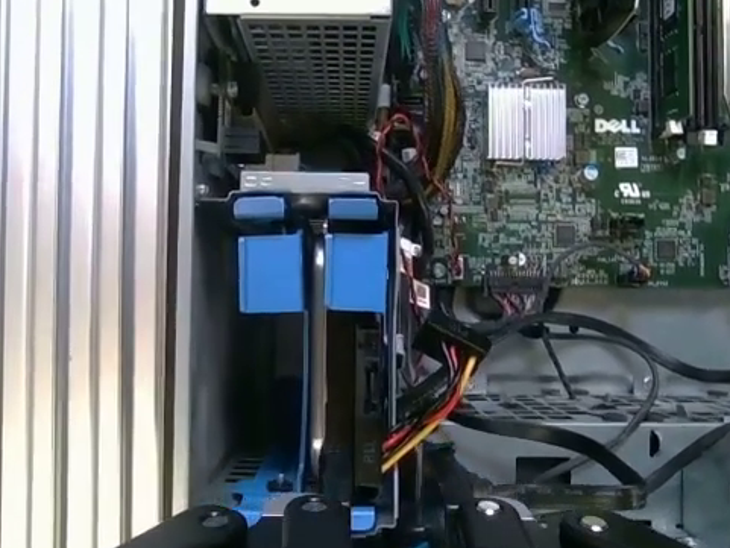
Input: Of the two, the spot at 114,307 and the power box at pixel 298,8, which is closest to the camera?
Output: The power box at pixel 298,8.
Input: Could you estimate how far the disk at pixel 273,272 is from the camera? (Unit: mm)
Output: 204mm.
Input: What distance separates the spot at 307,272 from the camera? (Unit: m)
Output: 0.213m.
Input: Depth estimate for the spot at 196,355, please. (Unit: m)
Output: 0.211m.
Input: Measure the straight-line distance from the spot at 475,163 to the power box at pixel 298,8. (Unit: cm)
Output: 17.2cm.
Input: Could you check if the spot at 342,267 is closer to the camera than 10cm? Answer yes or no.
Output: No.
